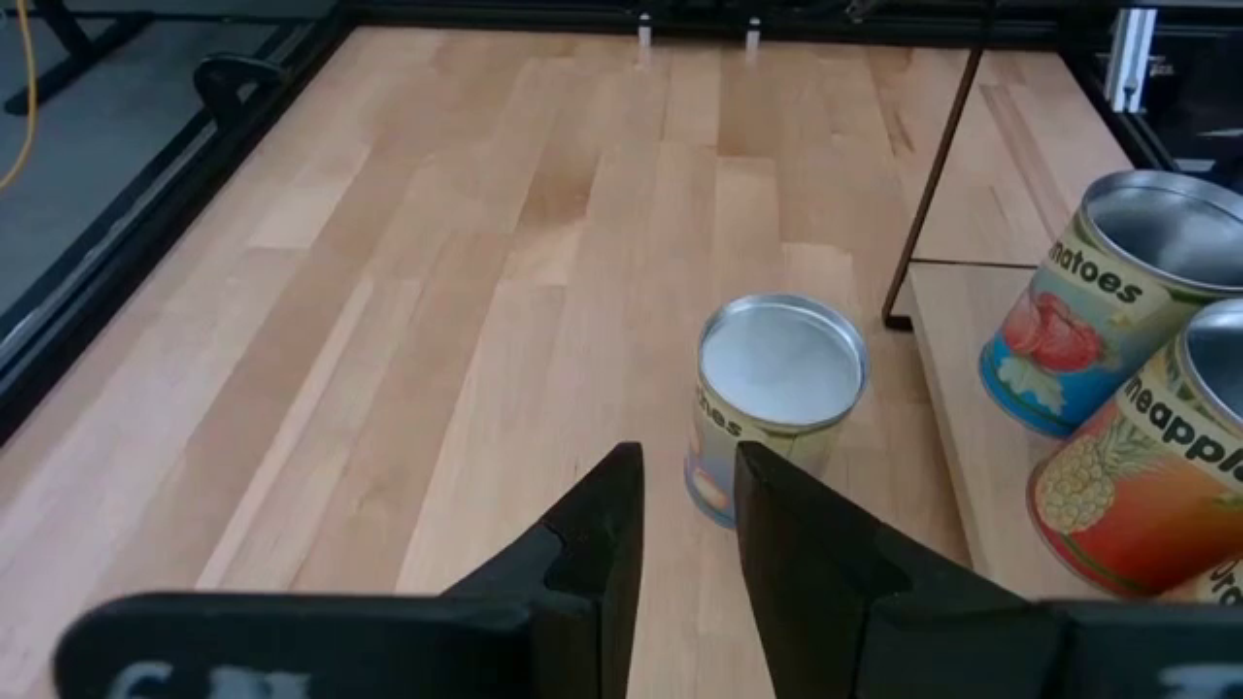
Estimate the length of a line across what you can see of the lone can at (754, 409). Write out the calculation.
Real size ≈ 5.9 cm
Endpoints: (694, 403), (844, 420)
Size in pixels = √((844 - 694)² + (420 - 403)²) = 151 px
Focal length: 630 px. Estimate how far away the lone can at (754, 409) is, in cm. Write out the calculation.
Distance = focal length × real size / size in pixels = 630 × 5.9 / 151 = 24.6 cm
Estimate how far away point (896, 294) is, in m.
0.376
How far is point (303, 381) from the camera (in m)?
0.363
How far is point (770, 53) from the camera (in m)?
0.609
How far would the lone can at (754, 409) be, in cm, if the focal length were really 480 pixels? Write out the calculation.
Distance = focal length × real size / size in pixels = 480 × 5.9 / 151 = 18.8 cm
